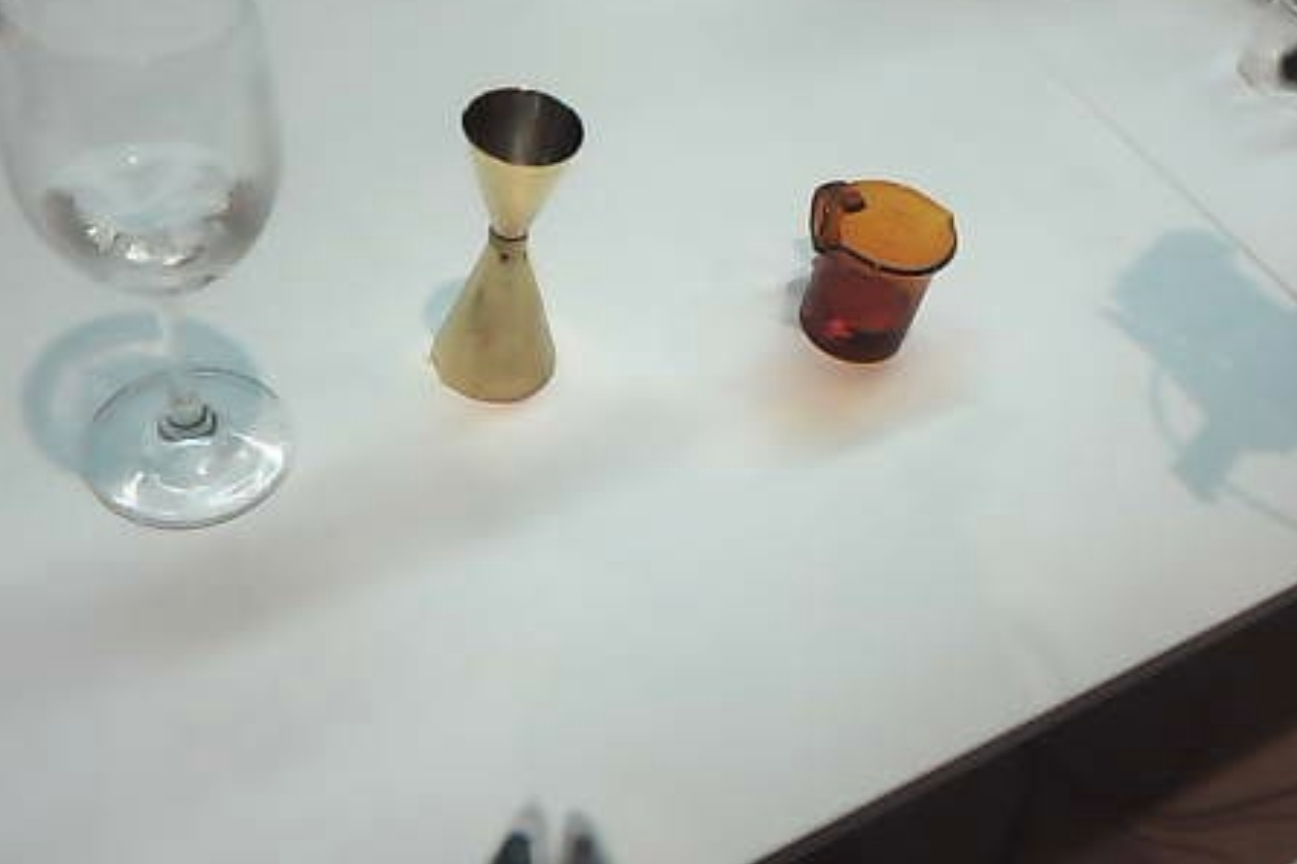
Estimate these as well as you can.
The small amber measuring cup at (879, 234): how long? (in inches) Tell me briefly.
It's about 3.2 inches long.
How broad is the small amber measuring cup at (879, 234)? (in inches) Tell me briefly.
It's about 2.0 inches across.
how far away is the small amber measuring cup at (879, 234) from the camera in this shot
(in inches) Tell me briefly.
The depth is 22.7 inches.
